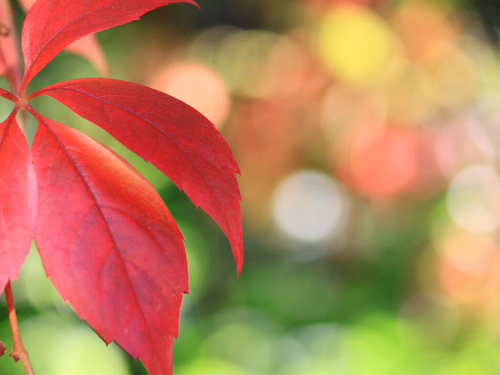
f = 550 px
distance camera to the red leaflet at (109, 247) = 16.1 centimetres
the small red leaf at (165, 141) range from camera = 17.4 centimetres
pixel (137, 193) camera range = 17.2 centimetres
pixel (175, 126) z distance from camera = 17.8 centimetres
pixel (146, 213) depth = 16.9 centimetres
